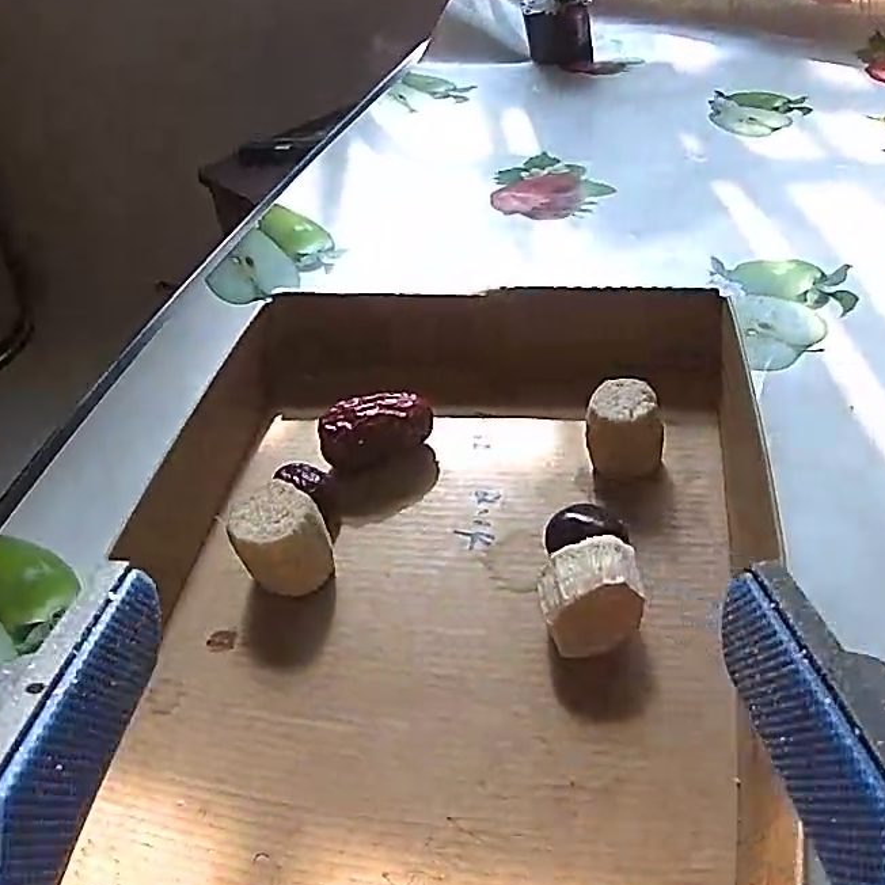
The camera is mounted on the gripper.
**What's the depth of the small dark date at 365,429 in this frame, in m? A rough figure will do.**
about 0.31 m

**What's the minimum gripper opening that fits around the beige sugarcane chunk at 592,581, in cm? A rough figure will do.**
about 3 cm

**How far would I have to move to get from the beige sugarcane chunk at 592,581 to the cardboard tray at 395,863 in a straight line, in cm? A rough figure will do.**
about 10 cm

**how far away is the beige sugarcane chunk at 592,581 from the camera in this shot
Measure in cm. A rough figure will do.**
about 23 cm

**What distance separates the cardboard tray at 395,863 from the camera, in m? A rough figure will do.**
about 0.19 m

